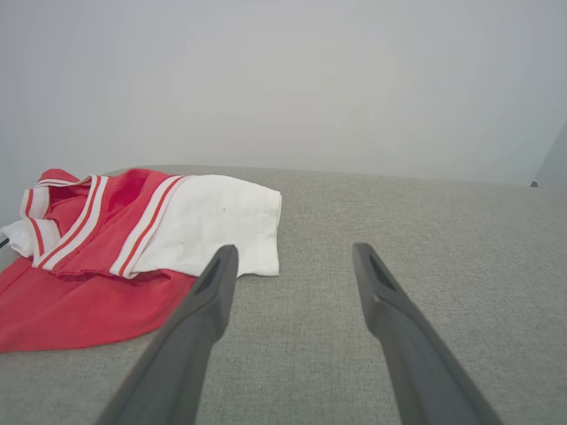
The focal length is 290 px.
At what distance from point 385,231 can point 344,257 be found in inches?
2.47

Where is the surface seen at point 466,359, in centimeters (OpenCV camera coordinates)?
(12.4, 10.1, 19.2)

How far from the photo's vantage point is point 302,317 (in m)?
0.22

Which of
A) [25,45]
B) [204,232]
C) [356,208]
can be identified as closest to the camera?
[204,232]

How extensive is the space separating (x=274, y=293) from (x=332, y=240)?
84 mm

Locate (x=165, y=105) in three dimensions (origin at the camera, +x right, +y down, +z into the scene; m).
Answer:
(-0.234, -0.214, 0.584)

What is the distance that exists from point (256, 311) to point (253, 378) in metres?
0.05

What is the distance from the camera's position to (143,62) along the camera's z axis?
0.54 m

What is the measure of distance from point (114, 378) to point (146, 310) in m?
0.04

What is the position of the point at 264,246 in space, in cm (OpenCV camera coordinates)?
(-1.7, 3.0, 26.7)

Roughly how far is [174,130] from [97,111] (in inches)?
6.03

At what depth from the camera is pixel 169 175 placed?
0.28 m

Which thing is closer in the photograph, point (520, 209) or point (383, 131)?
point (520, 209)

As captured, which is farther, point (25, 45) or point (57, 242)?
point (25, 45)

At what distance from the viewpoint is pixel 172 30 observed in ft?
1.67

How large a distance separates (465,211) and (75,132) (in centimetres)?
72.7

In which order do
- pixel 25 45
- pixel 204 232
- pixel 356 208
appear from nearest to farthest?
pixel 204 232
pixel 356 208
pixel 25 45

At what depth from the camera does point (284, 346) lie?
204 millimetres

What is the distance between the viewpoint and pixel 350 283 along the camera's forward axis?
0.24m

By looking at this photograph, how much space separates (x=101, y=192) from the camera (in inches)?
11.15

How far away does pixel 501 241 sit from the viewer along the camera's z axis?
287 mm

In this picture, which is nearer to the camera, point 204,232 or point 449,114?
point 204,232

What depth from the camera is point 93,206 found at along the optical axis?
0.28 m
